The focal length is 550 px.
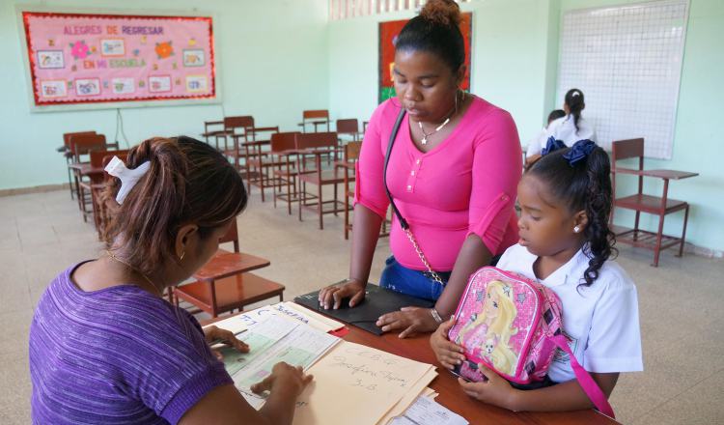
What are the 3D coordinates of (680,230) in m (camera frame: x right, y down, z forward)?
(2.71, 0.15, 4.70)

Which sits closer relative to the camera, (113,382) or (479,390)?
(113,382)

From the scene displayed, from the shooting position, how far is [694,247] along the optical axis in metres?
4.61

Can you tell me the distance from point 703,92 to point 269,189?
489 cm

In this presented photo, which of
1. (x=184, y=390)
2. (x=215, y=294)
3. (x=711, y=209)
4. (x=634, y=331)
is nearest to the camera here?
(x=184, y=390)

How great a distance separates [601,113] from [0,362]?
4935mm

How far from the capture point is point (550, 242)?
109 centimetres

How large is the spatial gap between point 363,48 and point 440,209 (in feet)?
23.9

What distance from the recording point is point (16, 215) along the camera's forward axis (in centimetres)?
593

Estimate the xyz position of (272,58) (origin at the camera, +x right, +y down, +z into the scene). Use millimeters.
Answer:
(-1405, -2422, 8656)

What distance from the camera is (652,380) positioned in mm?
2590

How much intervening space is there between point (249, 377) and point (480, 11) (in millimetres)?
5857

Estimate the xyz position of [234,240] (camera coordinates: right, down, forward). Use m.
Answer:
(-0.69, 0.15, 2.95)

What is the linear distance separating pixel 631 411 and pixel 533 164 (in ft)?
5.68

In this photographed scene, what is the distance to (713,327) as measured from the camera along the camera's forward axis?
3.15 meters

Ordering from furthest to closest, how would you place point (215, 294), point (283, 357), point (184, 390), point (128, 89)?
point (128, 89)
point (215, 294)
point (283, 357)
point (184, 390)

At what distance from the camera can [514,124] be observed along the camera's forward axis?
134cm

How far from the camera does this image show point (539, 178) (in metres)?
1.10

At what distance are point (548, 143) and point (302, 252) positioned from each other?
11.6 ft

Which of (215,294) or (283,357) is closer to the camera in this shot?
(283,357)

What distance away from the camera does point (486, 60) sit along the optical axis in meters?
6.19

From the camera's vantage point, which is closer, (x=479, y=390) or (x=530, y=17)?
(x=479, y=390)

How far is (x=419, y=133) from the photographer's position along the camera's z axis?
56.2 inches
